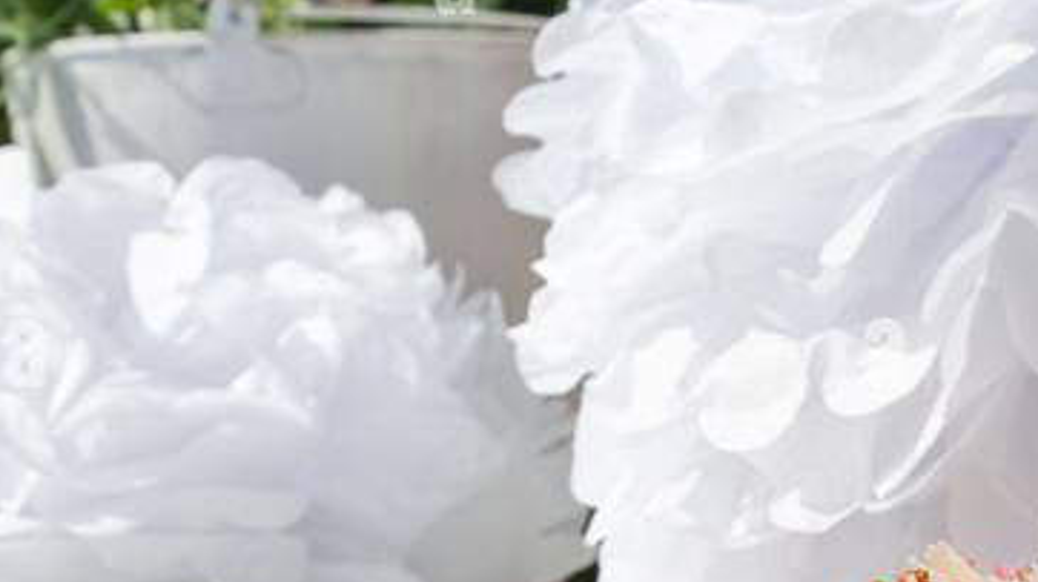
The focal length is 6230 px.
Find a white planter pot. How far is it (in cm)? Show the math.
Location: (308, 116)
Endpoints: (4, 73), (503, 144)
Size in the image = √((503 - 4)² + (144 - 73)²) = 504 px
Actual size ≈ 13.8 cm
Distance = focal length · actual size / size in the image = 6230 · 13.8 / 504 = 170.6 cm
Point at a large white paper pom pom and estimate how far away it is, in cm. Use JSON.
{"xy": [53, 411], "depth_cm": 154.0}
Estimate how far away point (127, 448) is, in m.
1.54
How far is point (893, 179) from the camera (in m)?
1.29
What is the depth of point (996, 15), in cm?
129.1
